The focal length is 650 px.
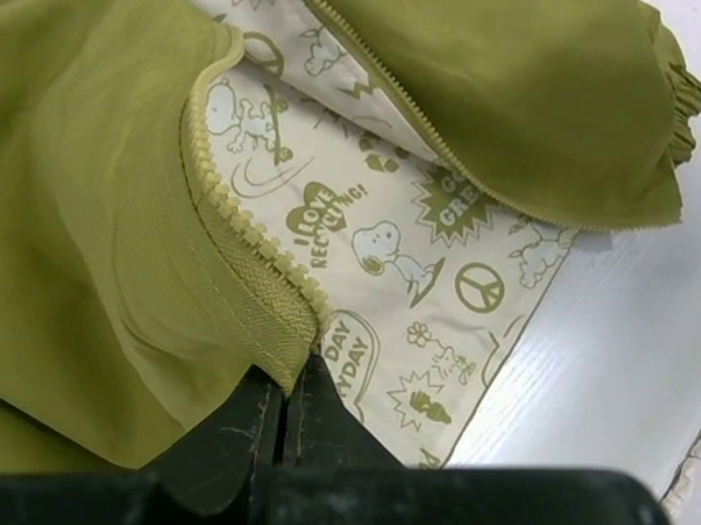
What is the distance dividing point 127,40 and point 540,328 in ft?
0.915

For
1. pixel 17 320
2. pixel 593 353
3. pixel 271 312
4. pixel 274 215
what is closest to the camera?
pixel 271 312

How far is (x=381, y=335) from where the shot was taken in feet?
1.142

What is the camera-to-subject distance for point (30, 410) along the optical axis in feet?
0.829

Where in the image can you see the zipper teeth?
(232, 214)

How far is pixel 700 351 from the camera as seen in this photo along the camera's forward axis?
1.391ft

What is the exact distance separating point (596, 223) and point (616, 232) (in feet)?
0.120

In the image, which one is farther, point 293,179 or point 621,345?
point 621,345

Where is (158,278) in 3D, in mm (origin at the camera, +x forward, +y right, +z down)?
(141, -43, 3)

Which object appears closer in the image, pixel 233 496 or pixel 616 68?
pixel 233 496

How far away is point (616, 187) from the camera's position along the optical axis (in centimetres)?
39.7

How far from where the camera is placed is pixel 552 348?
385mm

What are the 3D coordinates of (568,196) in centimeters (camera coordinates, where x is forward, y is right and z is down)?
(39.0, 13.0, -3.9)

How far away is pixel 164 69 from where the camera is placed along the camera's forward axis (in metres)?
0.187

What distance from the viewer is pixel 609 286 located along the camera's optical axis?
41.2 centimetres

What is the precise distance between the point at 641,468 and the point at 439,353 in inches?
5.77

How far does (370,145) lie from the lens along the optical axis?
0.374 meters
